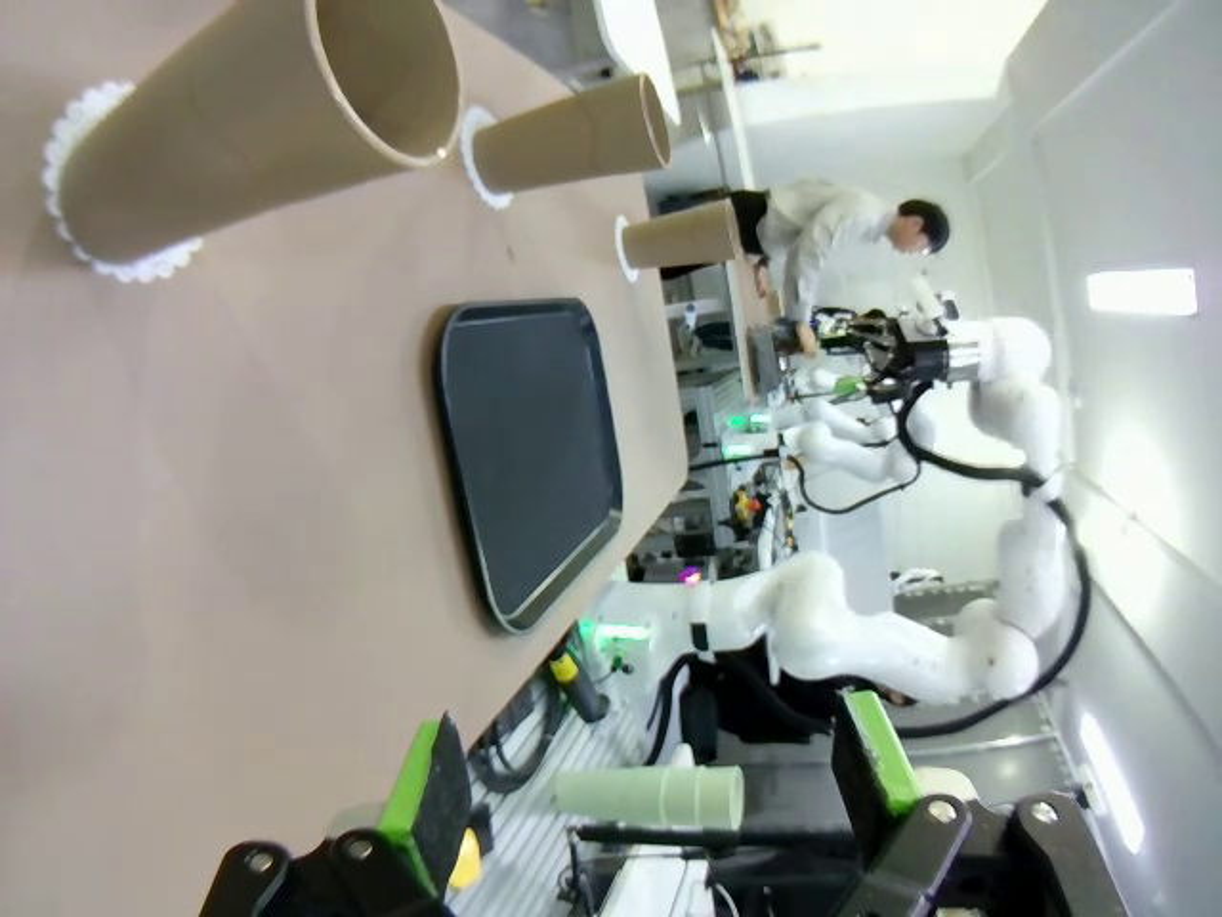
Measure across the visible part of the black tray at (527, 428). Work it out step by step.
Physical span ≈ 26.0 cm
Edge pixels: (506, 304), (558, 596)
Apparent span = √((558 − 506)² + (596 − 304)²) = 297 px
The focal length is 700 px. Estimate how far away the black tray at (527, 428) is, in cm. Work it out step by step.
Depth = focal length × physical span / apparent span = 700 × 26.0 / 297 = 61.3 cm
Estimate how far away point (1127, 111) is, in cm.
191.8
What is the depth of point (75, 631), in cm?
20.9
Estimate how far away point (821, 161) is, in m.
4.139
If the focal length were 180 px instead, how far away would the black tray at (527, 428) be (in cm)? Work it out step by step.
Depth = focal length × physical span / apparent span = 180 × 26.0 / 297 = 15.8 cm
